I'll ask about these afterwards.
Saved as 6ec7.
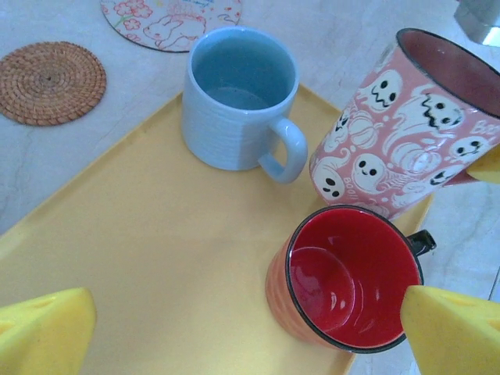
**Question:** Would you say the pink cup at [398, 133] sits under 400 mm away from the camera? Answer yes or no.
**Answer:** Yes

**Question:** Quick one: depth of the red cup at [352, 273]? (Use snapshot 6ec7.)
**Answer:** 257 mm

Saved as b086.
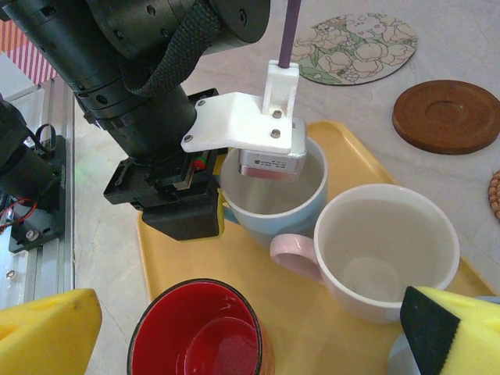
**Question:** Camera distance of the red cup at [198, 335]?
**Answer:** 264 mm

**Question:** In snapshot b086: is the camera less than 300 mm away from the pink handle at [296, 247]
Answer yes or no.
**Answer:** Yes

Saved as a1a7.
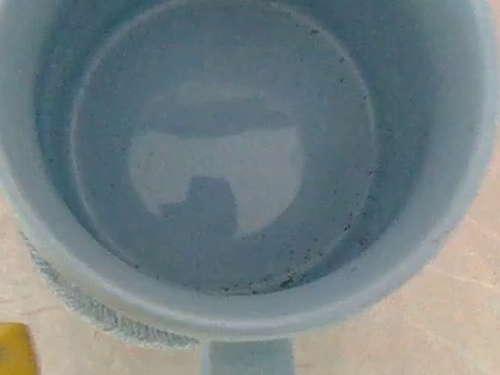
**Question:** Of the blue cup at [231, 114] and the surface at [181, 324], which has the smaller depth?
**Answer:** The surface at [181, 324]

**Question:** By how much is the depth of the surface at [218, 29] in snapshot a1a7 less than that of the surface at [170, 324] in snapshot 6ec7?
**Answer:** 49 mm

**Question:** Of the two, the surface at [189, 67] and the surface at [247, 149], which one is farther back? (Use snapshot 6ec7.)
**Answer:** The surface at [247, 149]

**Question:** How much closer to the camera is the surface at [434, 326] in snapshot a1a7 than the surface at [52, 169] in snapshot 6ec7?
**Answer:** 82 mm

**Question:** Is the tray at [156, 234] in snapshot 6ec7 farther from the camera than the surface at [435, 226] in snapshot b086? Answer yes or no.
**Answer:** Yes

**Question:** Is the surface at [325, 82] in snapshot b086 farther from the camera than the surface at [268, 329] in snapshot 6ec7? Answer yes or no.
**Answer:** Yes

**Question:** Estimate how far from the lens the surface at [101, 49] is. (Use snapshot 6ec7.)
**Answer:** 339 mm

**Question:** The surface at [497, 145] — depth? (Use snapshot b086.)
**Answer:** 318 mm

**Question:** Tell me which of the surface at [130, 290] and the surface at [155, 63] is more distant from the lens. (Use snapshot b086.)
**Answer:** The surface at [130, 290]

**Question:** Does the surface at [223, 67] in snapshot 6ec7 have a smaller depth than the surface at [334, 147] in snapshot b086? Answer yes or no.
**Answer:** Yes

